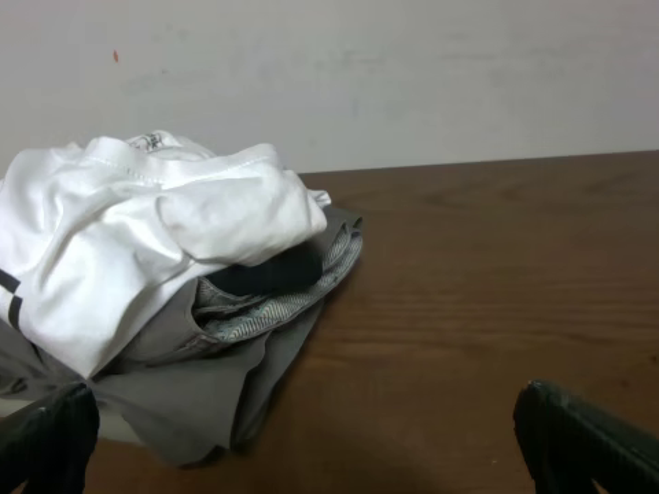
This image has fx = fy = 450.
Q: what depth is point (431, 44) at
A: 21.7 inches
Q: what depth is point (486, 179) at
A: 23.3 inches
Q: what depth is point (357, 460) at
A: 10.4 inches
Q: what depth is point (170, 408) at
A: 8.7 inches
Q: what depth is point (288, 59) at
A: 21.4 inches
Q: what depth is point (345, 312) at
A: 14.8 inches
